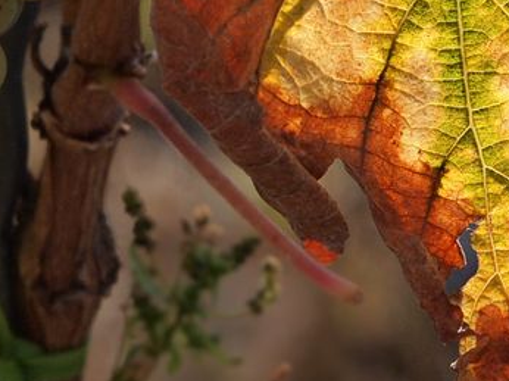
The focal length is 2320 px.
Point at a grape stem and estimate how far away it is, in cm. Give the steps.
Location: (228, 189)
Endpoints: (114, 80), (355, 300)
Size in pixels = √((355 − 114)² + (300 − 80)²) = 326 px
Physical size ≈ 6.3 cm
Distance from the camera = focal length × physical size ÷ size in pixels = 2320 × 6.3 ÷ 326 = 44.8 cm
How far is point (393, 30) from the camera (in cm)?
40.7
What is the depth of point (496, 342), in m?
0.415
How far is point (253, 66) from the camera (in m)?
0.393
